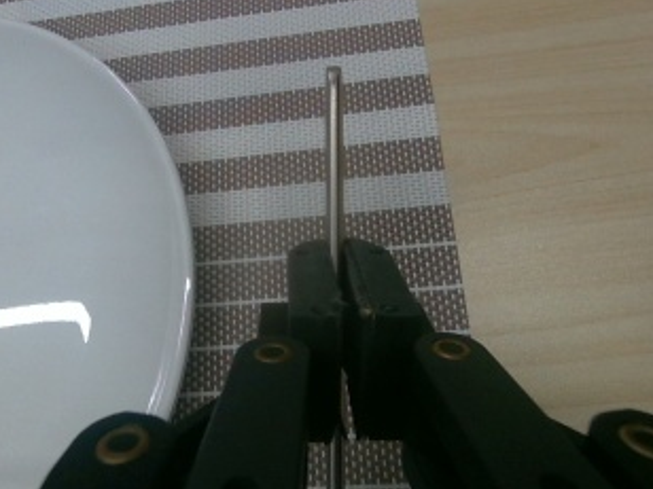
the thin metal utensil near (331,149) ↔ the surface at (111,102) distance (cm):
8
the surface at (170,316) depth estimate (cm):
12
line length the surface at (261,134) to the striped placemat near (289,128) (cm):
1
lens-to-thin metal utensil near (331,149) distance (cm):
10
